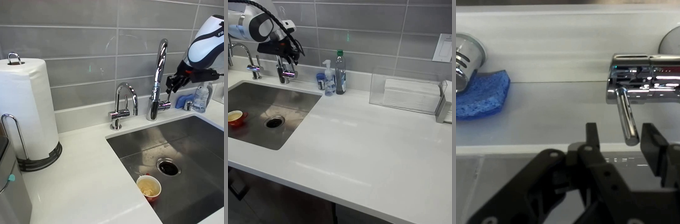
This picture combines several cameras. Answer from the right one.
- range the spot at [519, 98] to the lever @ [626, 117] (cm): 15
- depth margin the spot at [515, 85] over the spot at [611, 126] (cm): 5
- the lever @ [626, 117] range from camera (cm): 18
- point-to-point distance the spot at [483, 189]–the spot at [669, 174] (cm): 17
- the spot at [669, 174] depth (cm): 12
